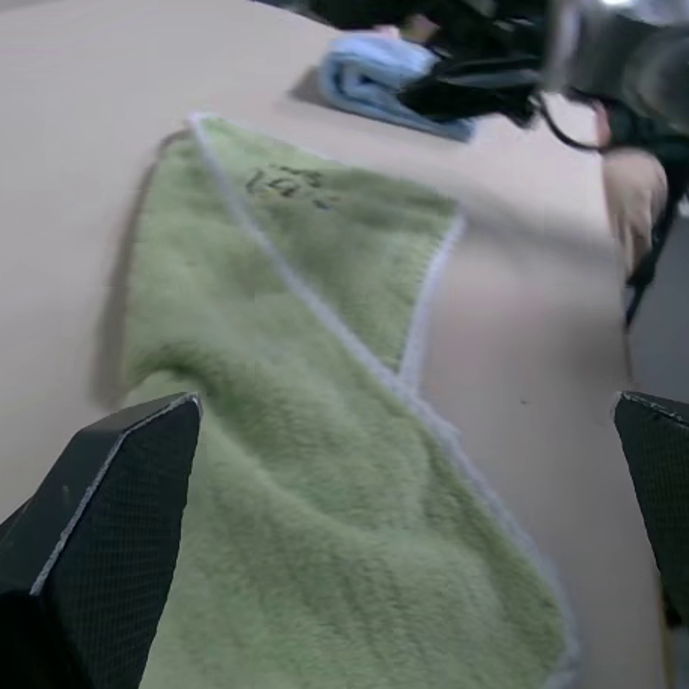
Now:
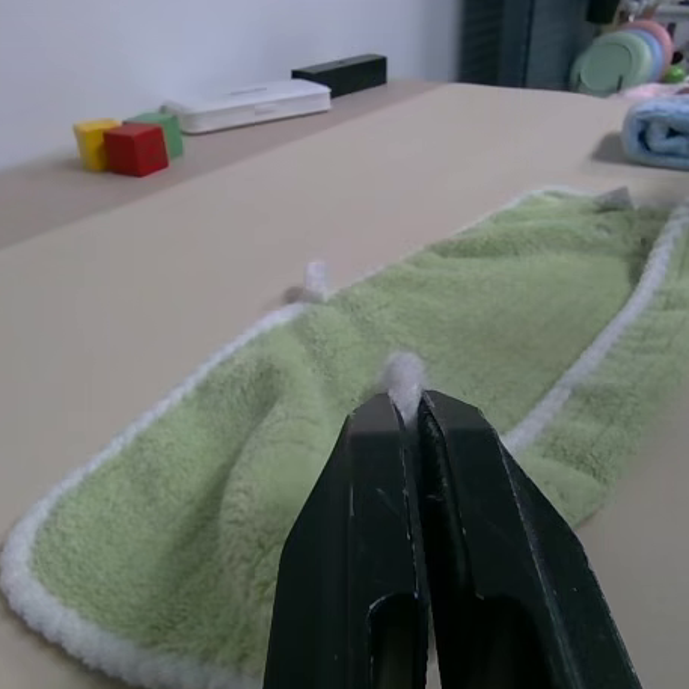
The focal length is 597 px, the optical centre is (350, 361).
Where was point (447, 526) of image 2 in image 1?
on the gripper
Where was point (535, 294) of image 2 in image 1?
[184, 264]
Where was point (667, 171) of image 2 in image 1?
[358, 118]
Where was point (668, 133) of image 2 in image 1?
[361, 79]
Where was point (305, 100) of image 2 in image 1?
out of view
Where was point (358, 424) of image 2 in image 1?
on the gripper
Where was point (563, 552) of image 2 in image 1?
on the gripper
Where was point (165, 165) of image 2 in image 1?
out of view
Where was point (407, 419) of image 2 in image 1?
on the gripper
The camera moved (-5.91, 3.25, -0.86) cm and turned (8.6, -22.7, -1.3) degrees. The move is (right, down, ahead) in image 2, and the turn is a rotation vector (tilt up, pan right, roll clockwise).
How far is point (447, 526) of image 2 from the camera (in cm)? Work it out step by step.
In image 1: it moves with the camera, so can't triangulate
Depth ≈ 6.7 cm
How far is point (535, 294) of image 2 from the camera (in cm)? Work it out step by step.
In image 1: (184, 264)
Lens distortion: small
Without the rotation = (184, 264) rotated by (-8.6, 22.7, 1.3) degrees = (427, 356)
Disparity in x = 427 - 535 = -108 px
Pixels from centre = 427 - 350 = 77 px
Depth = (focal length · move right - pixels from centre · move ahead) / disparity = (597 · (-5.91) - 77 · (-0.86)) / (-108) = (-3528.27 - (-66.22)) / (-108) = -3462.05 / (-108) = 32.1 cm
